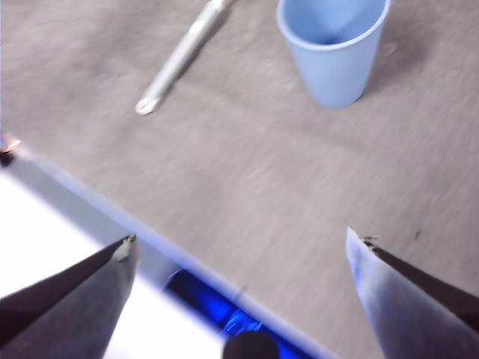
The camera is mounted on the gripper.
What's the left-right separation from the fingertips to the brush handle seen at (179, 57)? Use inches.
3.1 left
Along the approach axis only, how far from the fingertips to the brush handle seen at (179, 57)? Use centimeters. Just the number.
32.2
